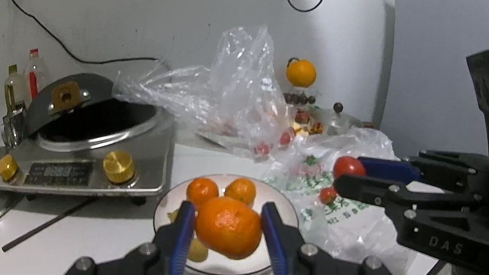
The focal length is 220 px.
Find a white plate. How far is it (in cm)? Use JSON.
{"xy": [219, 266], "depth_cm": 21.6}
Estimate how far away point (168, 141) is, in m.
0.329
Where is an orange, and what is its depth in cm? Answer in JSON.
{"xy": [228, 228], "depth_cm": 10.8}
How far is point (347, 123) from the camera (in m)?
0.545
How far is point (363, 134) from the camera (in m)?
0.393
